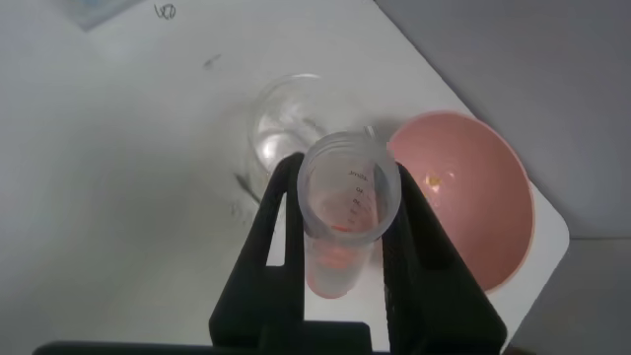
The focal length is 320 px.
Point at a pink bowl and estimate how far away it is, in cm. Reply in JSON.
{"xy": [460, 162], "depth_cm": 30.8}
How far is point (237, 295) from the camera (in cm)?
7.1
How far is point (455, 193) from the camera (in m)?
0.317
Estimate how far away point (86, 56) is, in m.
0.272
